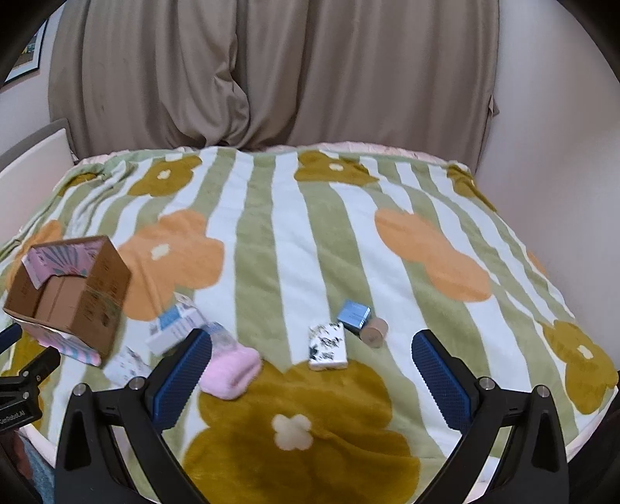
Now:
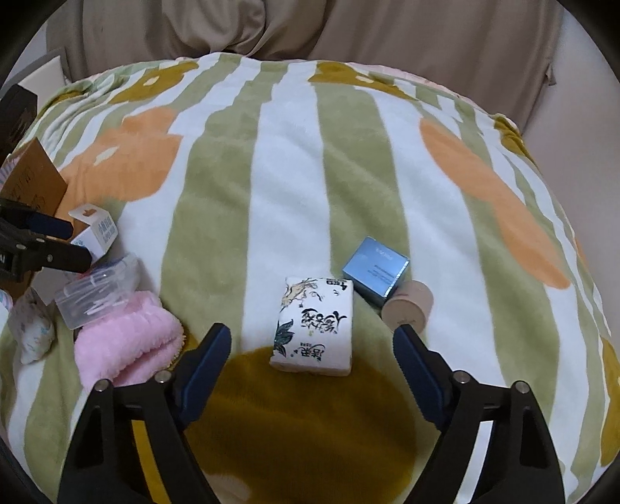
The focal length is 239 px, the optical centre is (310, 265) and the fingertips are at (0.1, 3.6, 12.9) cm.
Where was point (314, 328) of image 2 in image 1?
[327, 346]
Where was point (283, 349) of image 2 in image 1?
[314, 357]
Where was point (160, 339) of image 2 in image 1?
[253, 362]
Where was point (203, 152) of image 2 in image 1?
[244, 256]
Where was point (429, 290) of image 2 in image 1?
[384, 321]
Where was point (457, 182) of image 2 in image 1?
[399, 254]
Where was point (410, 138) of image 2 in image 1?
[369, 231]
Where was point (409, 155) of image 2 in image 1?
[368, 244]
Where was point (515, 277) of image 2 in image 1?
[440, 303]
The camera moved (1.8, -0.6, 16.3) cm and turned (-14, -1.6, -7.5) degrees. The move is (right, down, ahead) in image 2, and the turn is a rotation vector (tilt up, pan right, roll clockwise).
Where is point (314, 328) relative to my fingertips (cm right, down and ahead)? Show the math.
Same point in image 1: (327, 346)
Lens distortion: too large to triangulate
Depth ~ 13.9 cm
Right of the camera = (x - centre x) * depth / focal length = (314 - 310) * 13.9 / 239 = 0.2 cm
Down from the camera = (y - centre y) * depth / focal length = (328 - 265) * 13.9 / 239 = 3.7 cm
Offset = (right, down, depth) - fingertips = (0.2, 3.7, 13.9) - (0.1, 3.6, 12.9) = (0.1, 0.1, 1.0) cm
Between the fingers? maybe
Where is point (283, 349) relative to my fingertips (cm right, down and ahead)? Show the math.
Same point in image 1: (314, 357)
Lens distortion: too large to triangulate
Depth ~ 13.1 cm
Right of the camera ~ -1.6 cm
Down from the camera ~ 4.9 cm
Offset = (right, down, depth) - fingertips = (-1.6, 4.9, 13.1) - (0.1, 3.6, 12.9) = (-1.7, 1.3, 0.2) cm
Between the fingers? maybe
